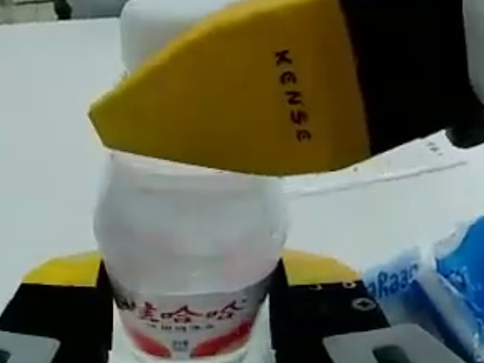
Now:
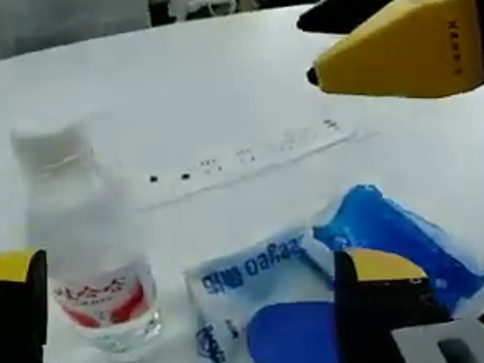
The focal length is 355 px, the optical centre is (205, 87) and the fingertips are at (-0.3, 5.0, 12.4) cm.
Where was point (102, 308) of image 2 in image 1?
[189, 337]
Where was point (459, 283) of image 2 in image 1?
out of view
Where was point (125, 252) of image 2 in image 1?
[260, 266]
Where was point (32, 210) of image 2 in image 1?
[115, 188]
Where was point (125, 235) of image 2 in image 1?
[264, 244]
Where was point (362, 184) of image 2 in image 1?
out of view
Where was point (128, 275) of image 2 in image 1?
[250, 298]
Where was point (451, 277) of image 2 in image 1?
out of view
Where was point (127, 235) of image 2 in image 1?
[266, 244]
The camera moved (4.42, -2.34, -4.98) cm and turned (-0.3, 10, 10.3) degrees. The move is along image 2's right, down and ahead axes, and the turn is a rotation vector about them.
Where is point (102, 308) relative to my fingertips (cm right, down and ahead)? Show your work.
Same point in image 1: (189, 337)
Lens distortion: too large to triangulate
Depth ≈ 14.6 cm
Right of the camera ≈ -5.1 cm
Down from the camera ≈ 11.0 cm
From the fingertips = (right, down, depth) − fingertips = (-5.1, 11.0, 14.6) − (-0.3, 5.0, 12.4) = (-4.8, 6.0, 2.2) cm
Between the fingers? no
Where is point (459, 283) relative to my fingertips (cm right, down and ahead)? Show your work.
Same point in image 1: out of view, so can't triangulate
Depth ≈ 16.1 cm
Right of the camera ≈ 16.8 cm
Down from the camera ≈ 12.9 cm
From the fingertips = (right, down, depth) − fingertips = (16.8, 12.9, 16.1) − (-0.3, 5.0, 12.4) = (17.1, 7.9, 3.7) cm
Between the fingers? no
